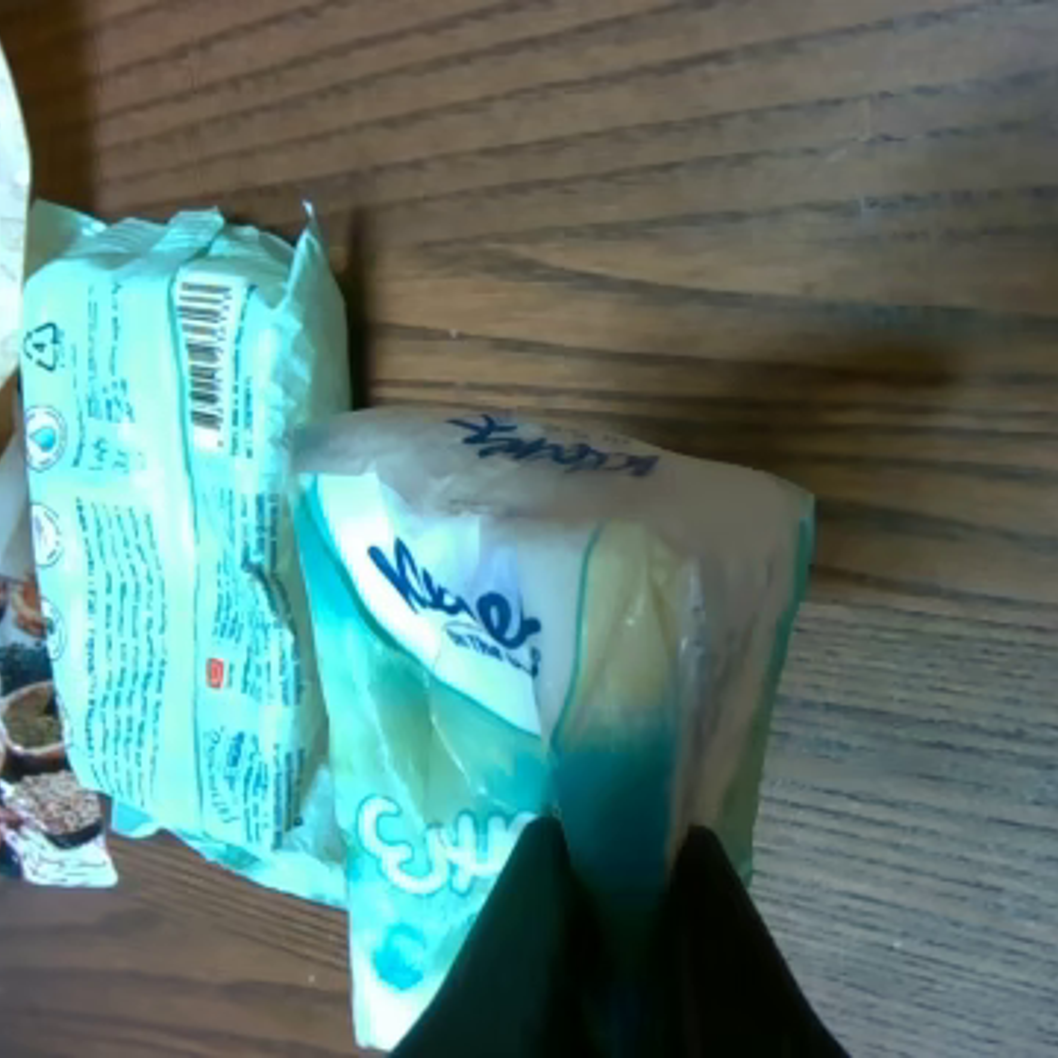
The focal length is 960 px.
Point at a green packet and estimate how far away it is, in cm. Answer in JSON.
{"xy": [183, 312], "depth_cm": 15.9}
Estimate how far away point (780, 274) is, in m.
0.143
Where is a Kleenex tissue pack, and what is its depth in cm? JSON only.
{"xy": [556, 571], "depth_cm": 8.7}
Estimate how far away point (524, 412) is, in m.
0.166
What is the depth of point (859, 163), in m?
0.135
